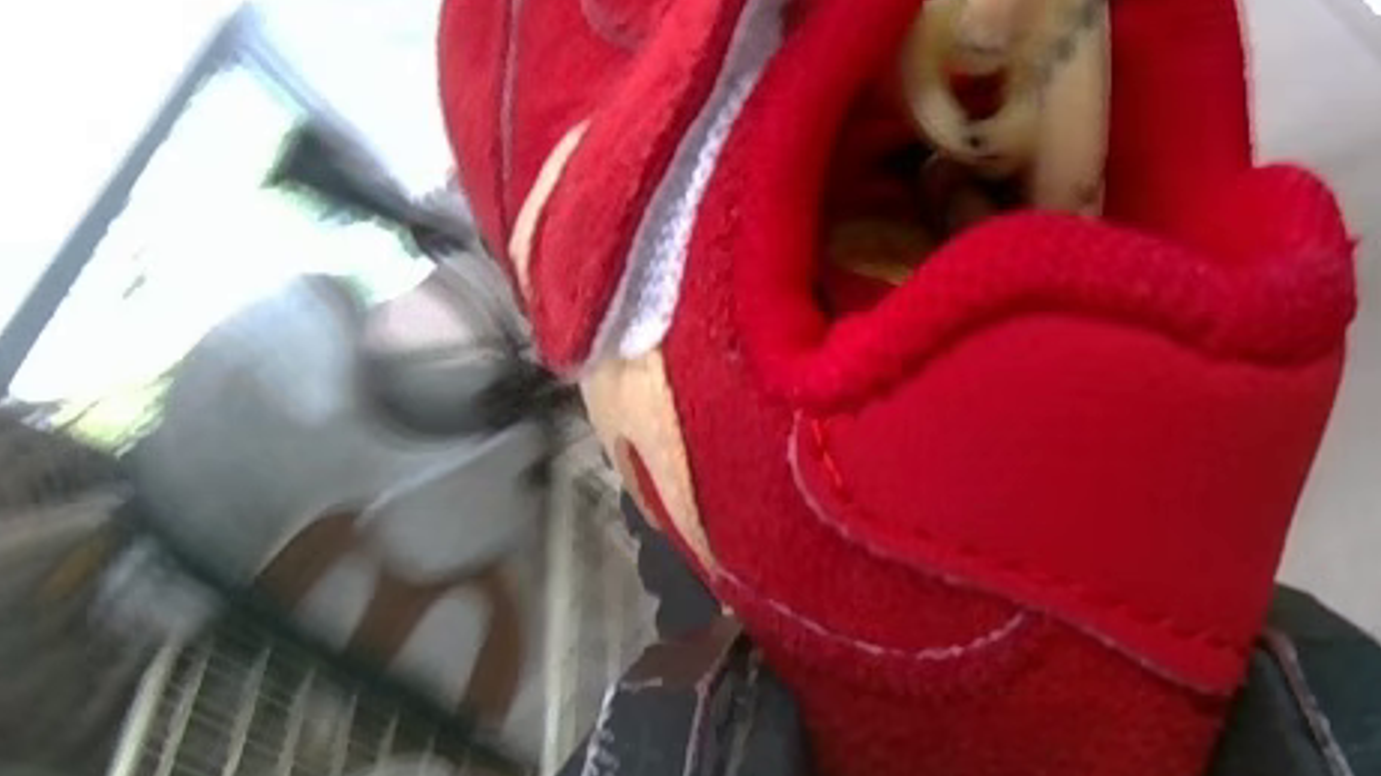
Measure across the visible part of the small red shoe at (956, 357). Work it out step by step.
Real size ≈ 4.6 cm
Edge pixels: (648, 508), (1316, 182)
Size in pixels = √((1316 - 648)² + (508 - 182)²) = 743 px
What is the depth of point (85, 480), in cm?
26.3
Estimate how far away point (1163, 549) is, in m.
0.07
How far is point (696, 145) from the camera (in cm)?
7.1
